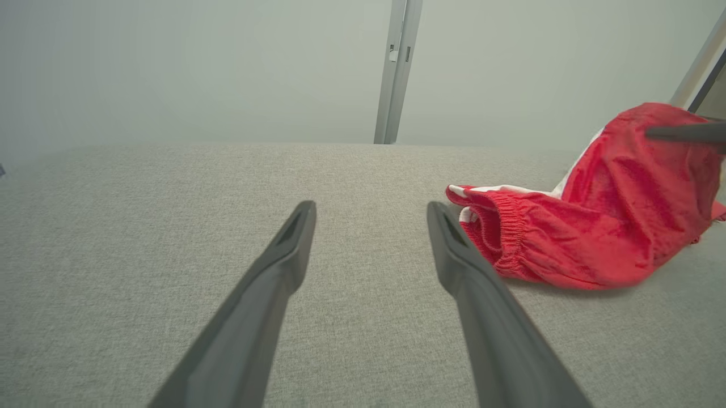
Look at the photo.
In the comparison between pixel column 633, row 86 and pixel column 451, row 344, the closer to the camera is pixel column 451, row 344.
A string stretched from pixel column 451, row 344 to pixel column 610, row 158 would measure 0.225 m.
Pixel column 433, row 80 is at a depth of 0.691 m.
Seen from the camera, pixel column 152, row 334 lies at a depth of 0.167 m.
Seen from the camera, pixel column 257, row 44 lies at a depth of 0.561 m.
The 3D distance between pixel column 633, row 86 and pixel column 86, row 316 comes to 1.300 m.
